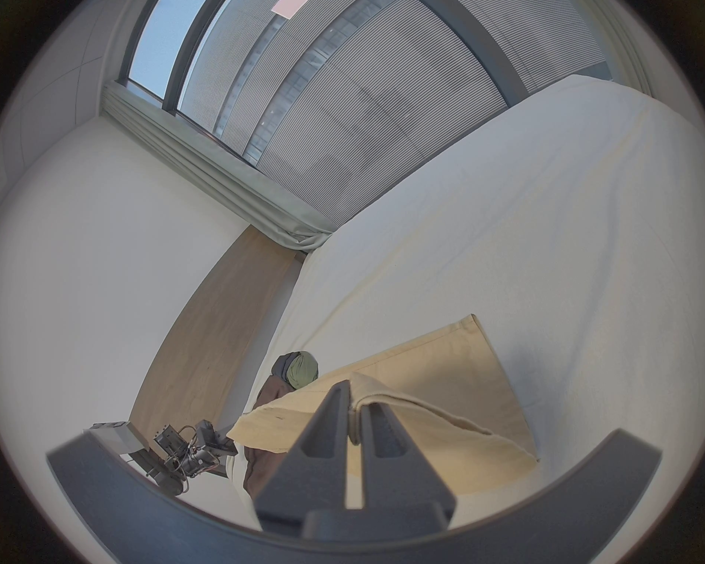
Give the depth of pixel (398, 287) relative to the camera. In m, please. Just the number.

0.461

What's the camera's distance to pixel (300, 335)? In m, please. Just the number.

0.709

Distance of pixel (302, 330) from the lens? In m, please. Just the number.

0.719

I want to know how far pixel (467, 408) is from the camera. In m, please. Just the number.

0.201

Give the depth of pixel (518, 284) relative to the camera. In m, please. Just the number.

0.241

closest to cam between pixel (482, 316) and pixel (218, 269)?

pixel (482, 316)

